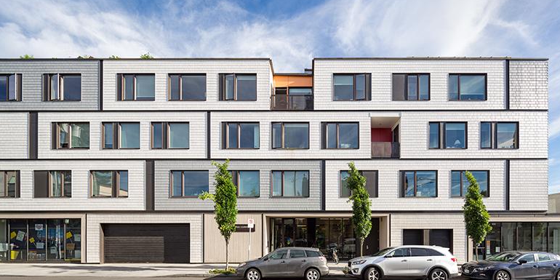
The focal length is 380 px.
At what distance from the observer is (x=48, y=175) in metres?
22.2

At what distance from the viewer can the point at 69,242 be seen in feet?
72.7

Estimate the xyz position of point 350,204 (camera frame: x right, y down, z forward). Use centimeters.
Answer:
(403, 368, 2206)

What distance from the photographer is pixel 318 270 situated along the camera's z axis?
638 inches

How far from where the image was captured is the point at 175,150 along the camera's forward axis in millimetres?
22240

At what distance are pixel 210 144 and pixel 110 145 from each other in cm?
587

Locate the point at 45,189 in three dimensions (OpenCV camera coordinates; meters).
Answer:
(-13.55, 2.86, 22.11)

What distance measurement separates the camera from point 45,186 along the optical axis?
870 inches

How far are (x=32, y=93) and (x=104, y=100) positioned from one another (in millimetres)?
4225

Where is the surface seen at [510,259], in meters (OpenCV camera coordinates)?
(9.65, 5.00, 16.11)

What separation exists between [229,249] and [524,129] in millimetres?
18203

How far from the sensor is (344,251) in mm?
23171

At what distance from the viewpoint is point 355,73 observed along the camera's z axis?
22614mm

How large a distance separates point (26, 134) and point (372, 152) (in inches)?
795

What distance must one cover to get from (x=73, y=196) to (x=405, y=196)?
62.7ft

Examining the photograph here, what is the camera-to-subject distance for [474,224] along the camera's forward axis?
18.3 meters

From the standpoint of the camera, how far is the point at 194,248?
71.4ft

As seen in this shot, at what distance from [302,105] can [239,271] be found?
415 inches
